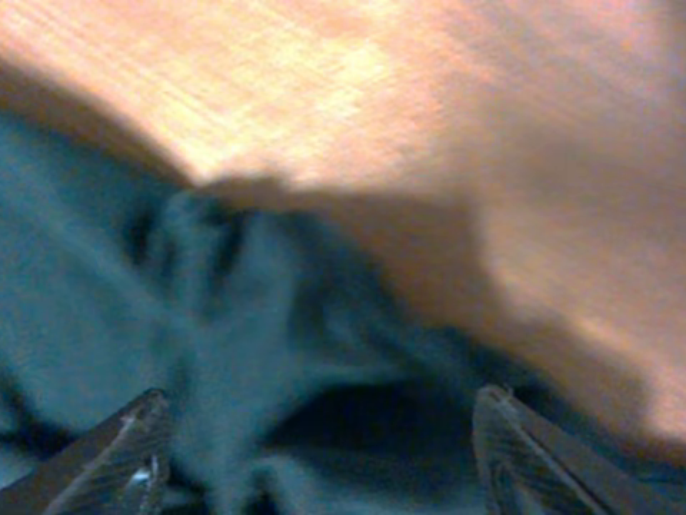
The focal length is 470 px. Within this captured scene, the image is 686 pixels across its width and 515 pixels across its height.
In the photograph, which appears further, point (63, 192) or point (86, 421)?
point (86, 421)

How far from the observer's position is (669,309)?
0.17 metres

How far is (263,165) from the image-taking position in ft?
0.60

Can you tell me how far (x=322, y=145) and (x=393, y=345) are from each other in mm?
81

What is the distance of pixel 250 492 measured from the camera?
18.0 centimetres

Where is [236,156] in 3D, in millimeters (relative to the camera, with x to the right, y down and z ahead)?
(-43, -40, 183)

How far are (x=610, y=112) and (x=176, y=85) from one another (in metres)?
0.16

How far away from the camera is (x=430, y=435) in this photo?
0.17m

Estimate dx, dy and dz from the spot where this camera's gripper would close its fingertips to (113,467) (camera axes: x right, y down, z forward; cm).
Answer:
(-3.1, -0.1, -2.4)

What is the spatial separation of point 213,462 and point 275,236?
9.5cm

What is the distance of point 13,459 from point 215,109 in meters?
0.18

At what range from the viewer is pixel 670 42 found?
0.16m

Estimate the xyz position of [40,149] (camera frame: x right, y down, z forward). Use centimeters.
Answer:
(-12.0, -4.3, 17.6)

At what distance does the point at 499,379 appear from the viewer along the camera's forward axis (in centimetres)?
17.4

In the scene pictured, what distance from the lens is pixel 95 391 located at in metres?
0.20

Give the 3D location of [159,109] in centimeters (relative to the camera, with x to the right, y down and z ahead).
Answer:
(-7.5, -6.1, 18.5)

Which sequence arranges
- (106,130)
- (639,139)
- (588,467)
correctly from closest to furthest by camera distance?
(588,467)
(639,139)
(106,130)

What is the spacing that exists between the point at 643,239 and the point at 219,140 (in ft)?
0.53

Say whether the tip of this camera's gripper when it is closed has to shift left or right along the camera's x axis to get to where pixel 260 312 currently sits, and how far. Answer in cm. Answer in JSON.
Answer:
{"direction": "left", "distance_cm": 2.6}

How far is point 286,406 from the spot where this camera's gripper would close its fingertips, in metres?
0.08

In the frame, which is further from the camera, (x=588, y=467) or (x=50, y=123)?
(x=50, y=123)

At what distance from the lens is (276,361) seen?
17.3cm

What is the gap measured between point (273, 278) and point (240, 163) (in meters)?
0.05

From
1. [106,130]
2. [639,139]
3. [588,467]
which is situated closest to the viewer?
[588,467]

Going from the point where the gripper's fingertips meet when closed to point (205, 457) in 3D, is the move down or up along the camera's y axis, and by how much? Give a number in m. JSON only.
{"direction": "down", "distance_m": 0.047}

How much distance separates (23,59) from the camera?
190mm
